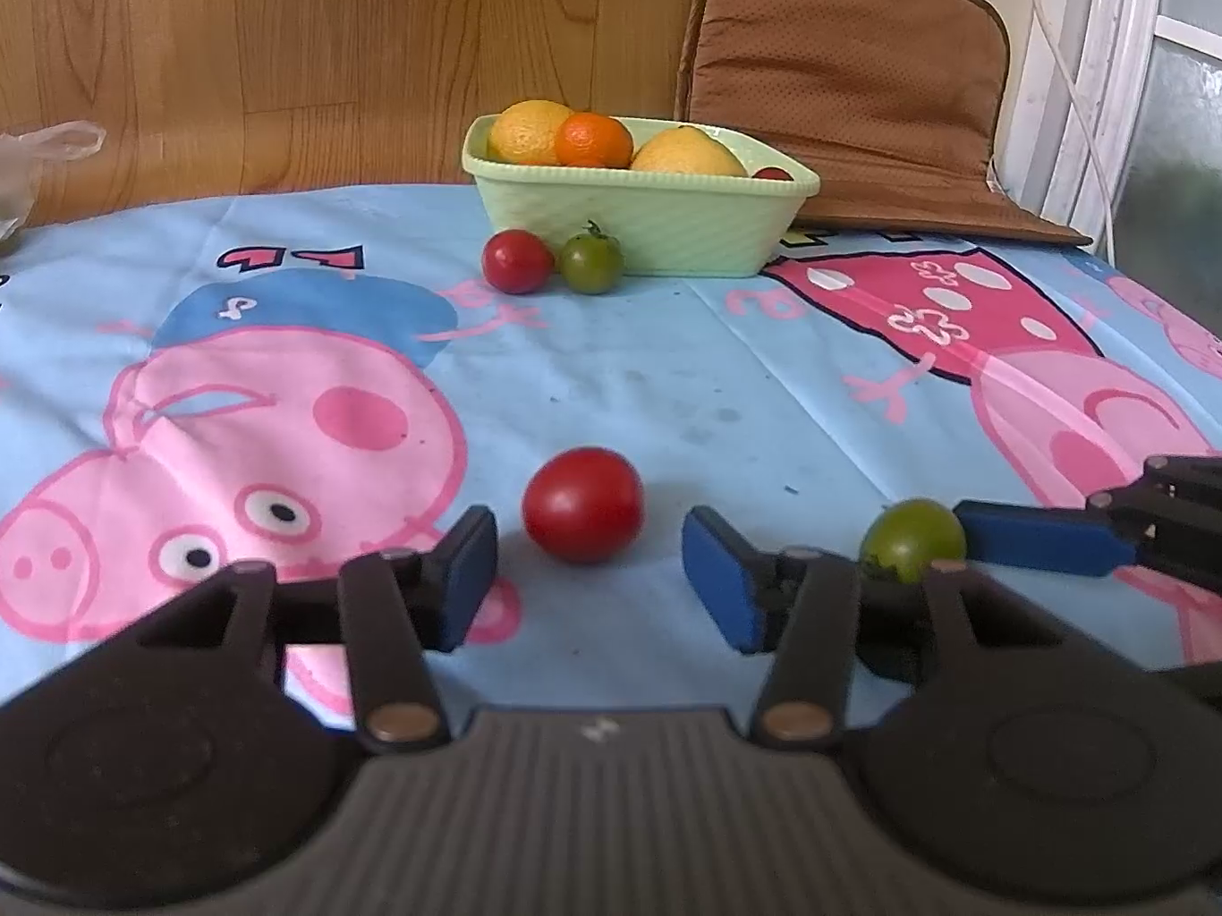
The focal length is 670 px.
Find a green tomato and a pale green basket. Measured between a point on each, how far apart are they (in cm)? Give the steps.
Green tomato: at (590, 261), depth ~ 28.2 cm
Pale green basket: at (638, 210), depth ~ 28.8 cm
Difference across the image ~ 3.2 cm
Depth difference = 28.8 - 28.2 = 0.6 cm
Distance = sqrt(difference across the image**2 + depth difference**2) = sqrt(3.2**2 + 0.6**2) = 3.3 cm
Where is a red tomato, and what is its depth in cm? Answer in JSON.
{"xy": [519, 261], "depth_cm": 27.5}
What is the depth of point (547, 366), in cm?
24.1
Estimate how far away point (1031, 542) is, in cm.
14.6
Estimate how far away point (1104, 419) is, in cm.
24.1
